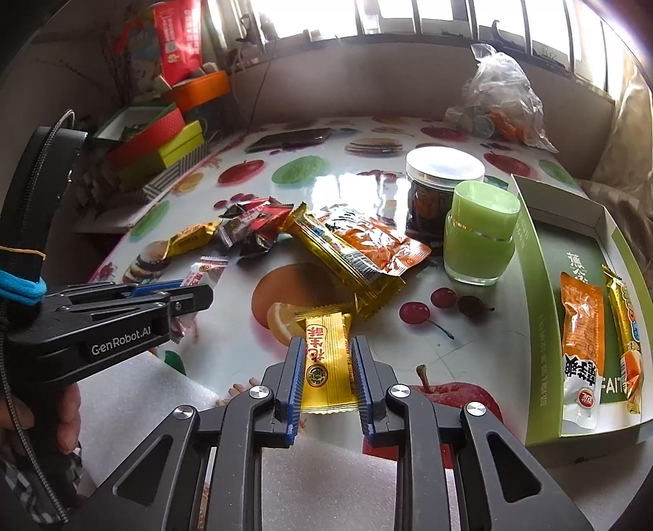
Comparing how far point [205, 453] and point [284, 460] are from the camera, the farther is point [284, 460].
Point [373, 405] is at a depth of 7.3 cm.
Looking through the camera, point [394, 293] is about 15.8 cm away.
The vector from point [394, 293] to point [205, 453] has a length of 13.7 cm.
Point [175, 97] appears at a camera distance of 42.3 cm.
